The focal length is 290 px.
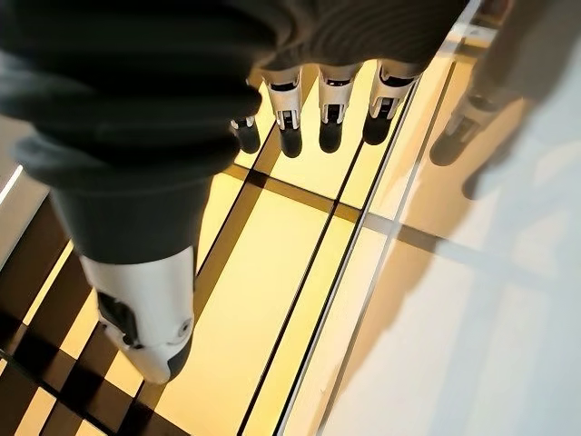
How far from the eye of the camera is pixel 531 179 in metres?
0.168

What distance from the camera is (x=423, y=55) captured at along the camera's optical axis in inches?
3.24

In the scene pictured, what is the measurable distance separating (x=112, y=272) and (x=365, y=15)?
0.084m

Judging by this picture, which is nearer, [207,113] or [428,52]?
[207,113]

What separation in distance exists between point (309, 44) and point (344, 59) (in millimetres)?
13

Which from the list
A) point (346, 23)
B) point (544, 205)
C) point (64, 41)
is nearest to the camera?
point (64, 41)

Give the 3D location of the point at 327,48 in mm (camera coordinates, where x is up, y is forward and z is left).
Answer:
(48, 76, -13)

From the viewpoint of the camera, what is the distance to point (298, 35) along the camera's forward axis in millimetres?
66

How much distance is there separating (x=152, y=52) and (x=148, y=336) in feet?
0.211

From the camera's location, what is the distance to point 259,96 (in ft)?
0.213

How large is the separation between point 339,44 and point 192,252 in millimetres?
66

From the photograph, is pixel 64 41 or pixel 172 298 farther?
pixel 172 298

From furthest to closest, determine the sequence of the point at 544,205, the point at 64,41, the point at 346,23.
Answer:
the point at 544,205
the point at 346,23
the point at 64,41

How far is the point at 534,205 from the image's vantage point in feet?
0.535

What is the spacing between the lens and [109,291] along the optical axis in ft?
0.224

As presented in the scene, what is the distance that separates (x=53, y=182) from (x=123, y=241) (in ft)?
0.055

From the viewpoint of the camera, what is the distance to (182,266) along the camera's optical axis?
7.1 centimetres

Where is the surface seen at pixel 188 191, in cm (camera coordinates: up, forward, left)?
(0.9, 6.2, 1.9)

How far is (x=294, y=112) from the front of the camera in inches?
5.97

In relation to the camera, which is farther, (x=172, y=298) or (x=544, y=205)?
(x=544, y=205)

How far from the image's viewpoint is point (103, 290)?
0.069m

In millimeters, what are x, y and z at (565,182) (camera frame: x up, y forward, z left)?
(28, 159, -160)
